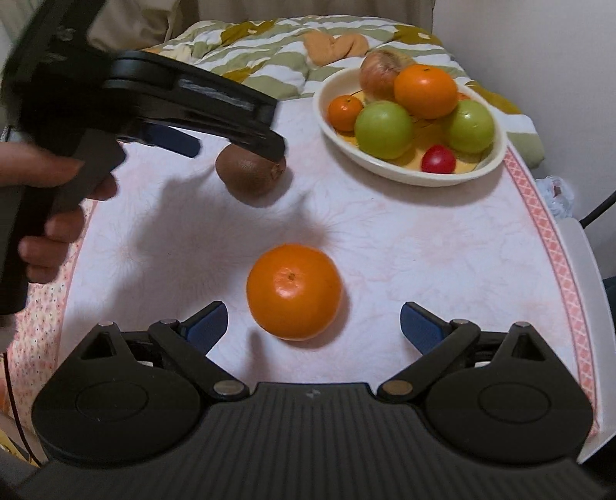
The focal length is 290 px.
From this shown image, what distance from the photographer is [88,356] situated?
6.2 cm

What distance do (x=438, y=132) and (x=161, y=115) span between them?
24.2 centimetres

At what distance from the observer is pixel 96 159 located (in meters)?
0.108

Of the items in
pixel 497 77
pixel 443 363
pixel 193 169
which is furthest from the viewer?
pixel 497 77

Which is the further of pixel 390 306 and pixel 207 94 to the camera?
pixel 390 306

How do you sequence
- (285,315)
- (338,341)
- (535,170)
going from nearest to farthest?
(285,315)
(338,341)
(535,170)

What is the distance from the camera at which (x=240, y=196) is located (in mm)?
246

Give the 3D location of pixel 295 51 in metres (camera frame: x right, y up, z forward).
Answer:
(-0.044, 0.515, 0.672)

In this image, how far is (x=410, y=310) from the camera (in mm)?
126

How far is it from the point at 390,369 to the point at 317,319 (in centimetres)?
6.3

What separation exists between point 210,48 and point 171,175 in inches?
35.07

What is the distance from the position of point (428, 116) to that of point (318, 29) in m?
0.929

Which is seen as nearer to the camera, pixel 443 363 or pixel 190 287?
pixel 443 363

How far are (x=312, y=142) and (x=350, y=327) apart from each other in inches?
7.13

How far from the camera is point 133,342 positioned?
0.076m

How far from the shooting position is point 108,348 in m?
0.072

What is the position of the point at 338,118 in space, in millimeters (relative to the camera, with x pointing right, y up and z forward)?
(25, 114, 255)

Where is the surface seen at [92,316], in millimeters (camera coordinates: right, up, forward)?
(-194, -69, 193)

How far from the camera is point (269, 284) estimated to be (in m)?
0.158

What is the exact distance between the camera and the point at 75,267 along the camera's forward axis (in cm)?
21.9

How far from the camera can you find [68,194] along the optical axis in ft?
0.330

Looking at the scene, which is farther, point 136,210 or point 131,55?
point 136,210

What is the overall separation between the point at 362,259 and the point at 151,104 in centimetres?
16.9
